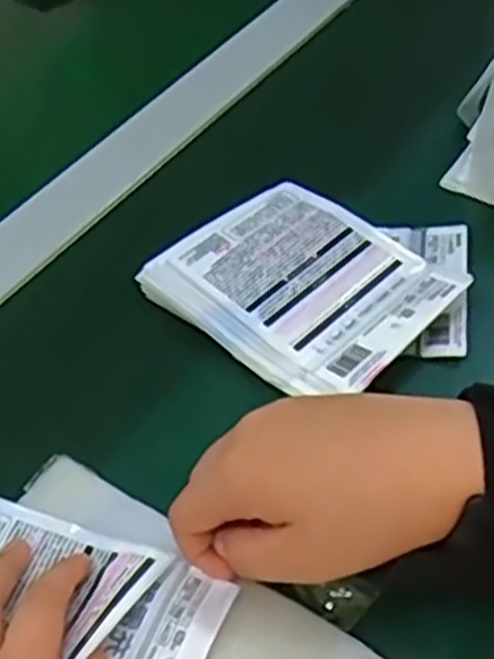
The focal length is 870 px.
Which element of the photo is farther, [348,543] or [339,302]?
[339,302]

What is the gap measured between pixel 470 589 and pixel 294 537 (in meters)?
0.09

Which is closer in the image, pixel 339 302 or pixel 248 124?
pixel 339 302

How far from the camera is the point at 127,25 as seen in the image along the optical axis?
1522 mm

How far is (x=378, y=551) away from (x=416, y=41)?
0.40 m

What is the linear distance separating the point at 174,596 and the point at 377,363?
15.0 centimetres

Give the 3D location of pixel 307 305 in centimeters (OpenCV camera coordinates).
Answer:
(3.3, -1.3, 47.1)

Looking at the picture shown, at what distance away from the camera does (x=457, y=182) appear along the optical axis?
0.55 m

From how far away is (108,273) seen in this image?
0.92 metres

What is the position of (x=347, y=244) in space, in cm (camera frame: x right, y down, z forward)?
(5.7, -4.9, 49.4)

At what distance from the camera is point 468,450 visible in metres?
0.32

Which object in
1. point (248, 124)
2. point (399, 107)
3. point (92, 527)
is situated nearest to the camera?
point (92, 527)

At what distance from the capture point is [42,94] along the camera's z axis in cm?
205.1

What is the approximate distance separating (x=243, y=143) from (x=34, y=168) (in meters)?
1.54

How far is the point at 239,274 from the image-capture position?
0.49 m

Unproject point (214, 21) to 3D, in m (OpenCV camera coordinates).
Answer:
(-0.054, -0.505, 1.402)

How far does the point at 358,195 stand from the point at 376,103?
95 mm

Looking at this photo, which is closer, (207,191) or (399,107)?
(399,107)

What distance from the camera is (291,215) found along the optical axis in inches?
20.12

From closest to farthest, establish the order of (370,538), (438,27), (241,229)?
1. (370,538)
2. (241,229)
3. (438,27)

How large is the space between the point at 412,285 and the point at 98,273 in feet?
1.66

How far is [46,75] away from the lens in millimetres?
2011

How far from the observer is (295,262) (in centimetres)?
48.8
